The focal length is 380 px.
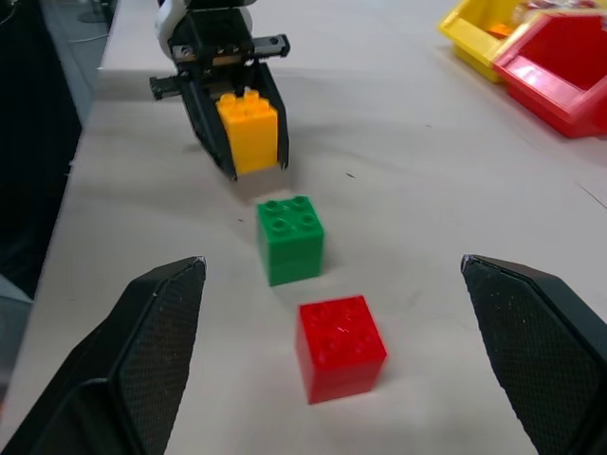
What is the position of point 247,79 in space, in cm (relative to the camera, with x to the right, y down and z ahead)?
(-3.7, -10.7, 26.7)

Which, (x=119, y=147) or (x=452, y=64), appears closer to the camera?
(x=119, y=147)

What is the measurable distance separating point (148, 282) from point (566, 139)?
1.345 feet

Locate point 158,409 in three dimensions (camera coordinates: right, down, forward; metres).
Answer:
(-0.026, 0.034, 0.069)

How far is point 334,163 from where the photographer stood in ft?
0.948

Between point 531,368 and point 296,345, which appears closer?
point 531,368

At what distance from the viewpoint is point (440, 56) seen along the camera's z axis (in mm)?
473

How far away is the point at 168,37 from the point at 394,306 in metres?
0.232

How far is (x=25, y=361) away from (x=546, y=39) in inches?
20.16

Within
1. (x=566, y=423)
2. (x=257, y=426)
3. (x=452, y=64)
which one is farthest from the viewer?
(x=452, y=64)

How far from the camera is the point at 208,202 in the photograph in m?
0.249

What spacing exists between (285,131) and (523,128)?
10.09 inches

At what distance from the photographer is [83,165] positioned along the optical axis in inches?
10.77

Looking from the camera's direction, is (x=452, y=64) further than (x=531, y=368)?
Yes

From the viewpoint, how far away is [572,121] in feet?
1.076

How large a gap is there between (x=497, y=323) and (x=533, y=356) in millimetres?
13

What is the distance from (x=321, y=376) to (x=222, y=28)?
0.217m

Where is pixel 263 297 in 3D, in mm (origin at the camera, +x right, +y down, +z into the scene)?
(-20, 38, 204)

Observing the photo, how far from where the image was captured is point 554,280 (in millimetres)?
76

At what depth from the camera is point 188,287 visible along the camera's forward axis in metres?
0.088

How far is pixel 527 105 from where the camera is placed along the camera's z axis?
15.22 inches

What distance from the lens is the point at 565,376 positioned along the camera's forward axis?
0.210 ft

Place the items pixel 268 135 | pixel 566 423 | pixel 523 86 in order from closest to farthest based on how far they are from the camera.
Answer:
pixel 566 423 → pixel 268 135 → pixel 523 86
